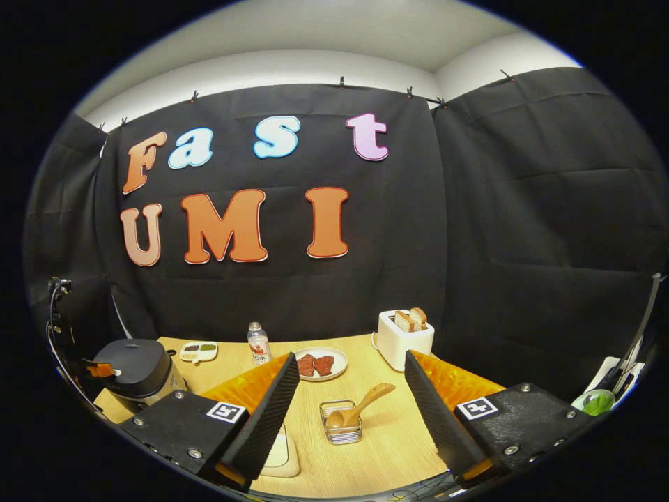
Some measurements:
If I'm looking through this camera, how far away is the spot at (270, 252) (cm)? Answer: 83.5
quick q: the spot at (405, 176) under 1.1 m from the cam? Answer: Yes
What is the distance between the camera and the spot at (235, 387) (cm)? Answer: 8.9
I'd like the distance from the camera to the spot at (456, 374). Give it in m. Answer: 0.094
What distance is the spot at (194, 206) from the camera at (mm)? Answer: 754
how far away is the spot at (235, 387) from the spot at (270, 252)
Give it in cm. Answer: 77.4
